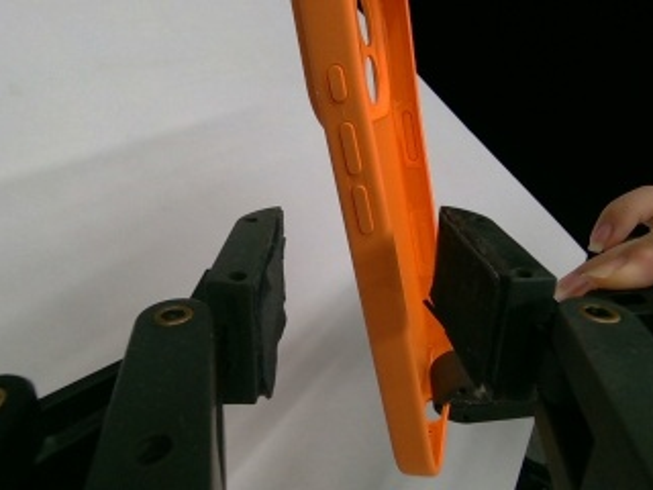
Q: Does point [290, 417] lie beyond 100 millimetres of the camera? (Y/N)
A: Y
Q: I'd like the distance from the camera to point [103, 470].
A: roughly 47 millimetres
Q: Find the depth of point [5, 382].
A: roughly 60 millimetres
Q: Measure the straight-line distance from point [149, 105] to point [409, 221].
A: roughly 190 millimetres
